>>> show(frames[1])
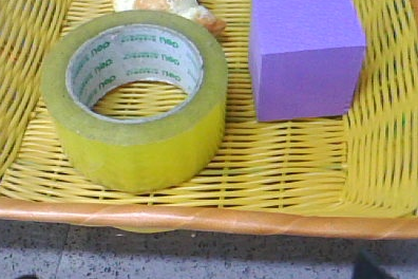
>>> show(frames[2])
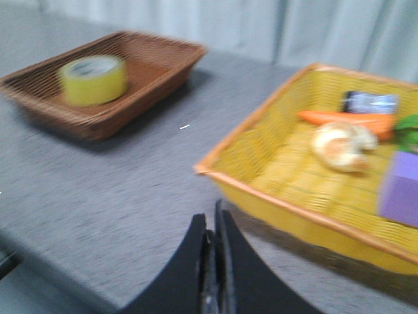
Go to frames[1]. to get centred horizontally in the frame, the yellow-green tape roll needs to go right.
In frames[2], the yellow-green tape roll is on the left.
